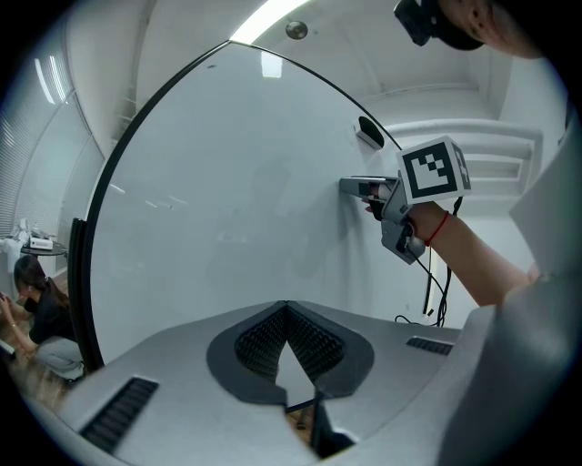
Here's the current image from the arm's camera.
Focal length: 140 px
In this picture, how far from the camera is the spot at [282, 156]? 20.7 cm.
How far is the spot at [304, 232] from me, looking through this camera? 21.2 cm from the camera.
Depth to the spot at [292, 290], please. Its depth is about 19.4 cm.
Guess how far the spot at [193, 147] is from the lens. Estimated at 14.7 cm.
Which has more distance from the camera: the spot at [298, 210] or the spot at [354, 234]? Farther: the spot at [354, 234]
